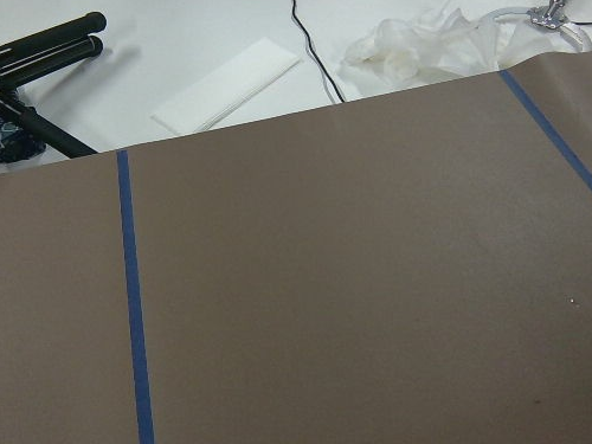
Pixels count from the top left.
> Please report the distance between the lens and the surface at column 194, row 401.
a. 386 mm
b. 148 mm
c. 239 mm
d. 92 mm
a
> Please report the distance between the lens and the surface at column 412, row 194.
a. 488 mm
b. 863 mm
a
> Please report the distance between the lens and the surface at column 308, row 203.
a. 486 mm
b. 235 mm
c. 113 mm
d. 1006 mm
a
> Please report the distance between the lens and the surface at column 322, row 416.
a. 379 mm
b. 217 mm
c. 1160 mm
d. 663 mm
a
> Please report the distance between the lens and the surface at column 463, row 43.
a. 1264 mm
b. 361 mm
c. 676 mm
c
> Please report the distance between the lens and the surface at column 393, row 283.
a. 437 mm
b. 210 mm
a
